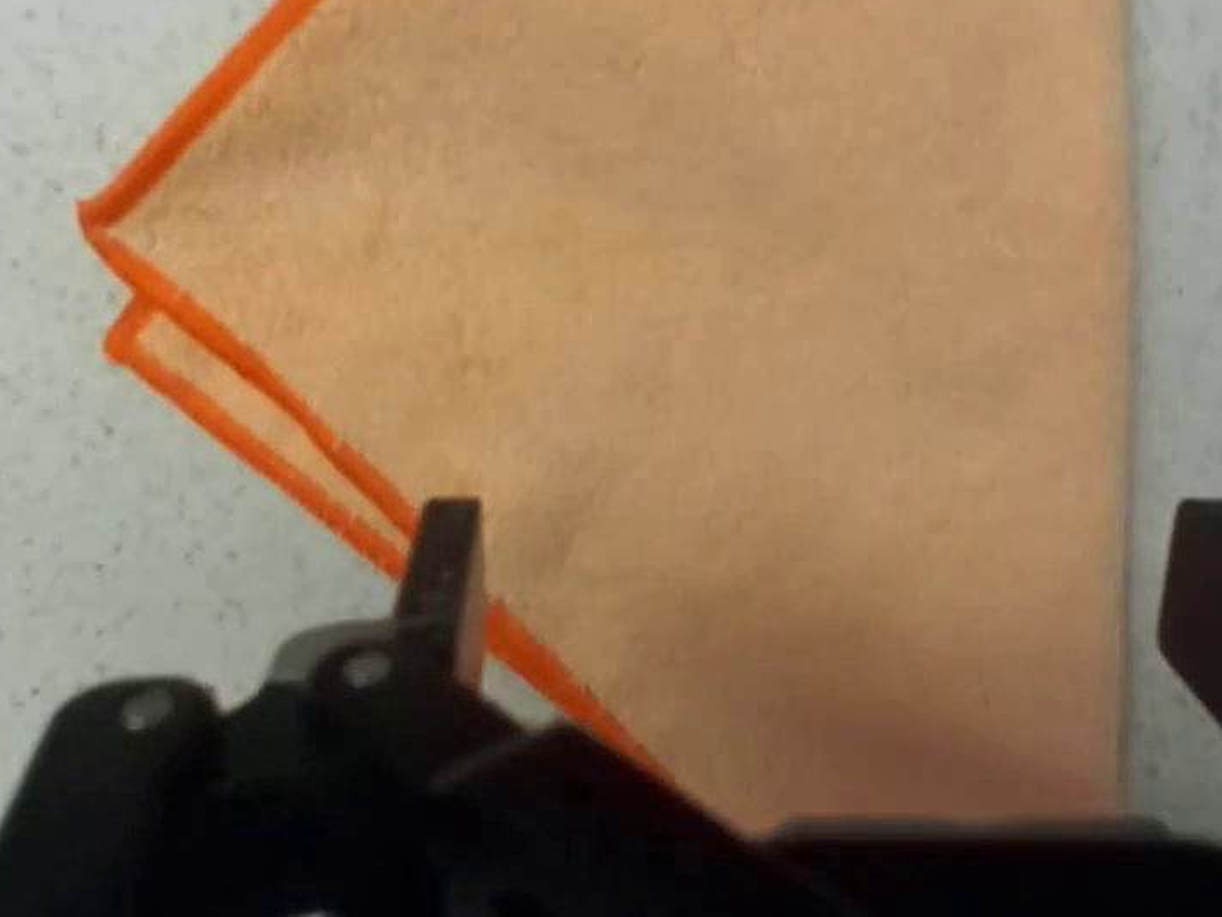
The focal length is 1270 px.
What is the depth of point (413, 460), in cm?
24.4
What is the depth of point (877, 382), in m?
0.24
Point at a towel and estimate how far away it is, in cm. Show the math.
Position in the image: (613, 232)
Endpoints: (132, 295), (1127, 295)
Apparent size = 1127 − 132 = 995 px
True size ≈ 18.9 cm
Depth = focal length × true size ÷ apparent size = 1270 × 18.9 ÷ 995 = 24.1 cm
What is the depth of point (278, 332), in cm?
24.4
